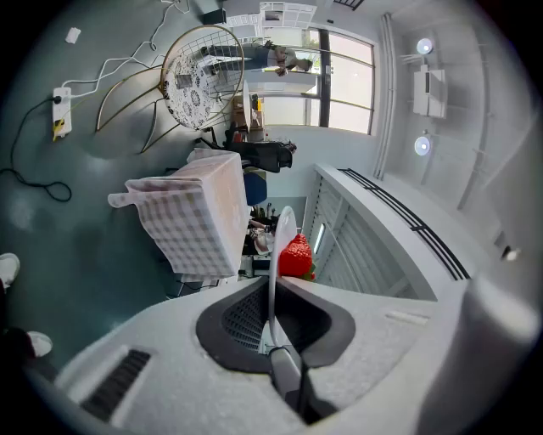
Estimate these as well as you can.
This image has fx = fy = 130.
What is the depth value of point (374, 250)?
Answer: 186.6 cm.
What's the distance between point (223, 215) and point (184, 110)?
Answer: 60.2 cm.
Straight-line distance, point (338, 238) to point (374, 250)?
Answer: 138.8 cm.
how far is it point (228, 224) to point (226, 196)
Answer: 15.5 cm.
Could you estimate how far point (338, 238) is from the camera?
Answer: 325.4 cm.
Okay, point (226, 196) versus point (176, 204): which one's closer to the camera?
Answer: Point (176, 204).
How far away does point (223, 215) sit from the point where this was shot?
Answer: 61.6 cm.
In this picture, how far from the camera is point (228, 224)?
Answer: 68.7 cm.
